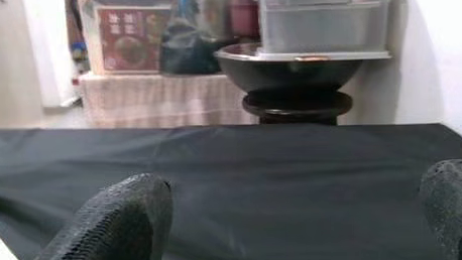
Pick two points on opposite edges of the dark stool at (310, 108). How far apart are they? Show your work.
Physical size ≈ 23.7 cm
Endpoints: (244, 108), (350, 108)
Size in pixels = 350 - 244 = 106 px
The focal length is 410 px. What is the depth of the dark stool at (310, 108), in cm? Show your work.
Depth = focal length · physical size / size in pixels = 410 · 23.7 / 106 = 91.7 cm
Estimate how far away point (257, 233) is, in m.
0.388
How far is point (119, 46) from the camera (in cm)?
117.1
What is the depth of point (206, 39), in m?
1.089
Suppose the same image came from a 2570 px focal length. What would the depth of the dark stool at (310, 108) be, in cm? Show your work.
Depth = focal length · physical size / size in pixels = 2570 · 23.7 / 106 = 574.6 cm
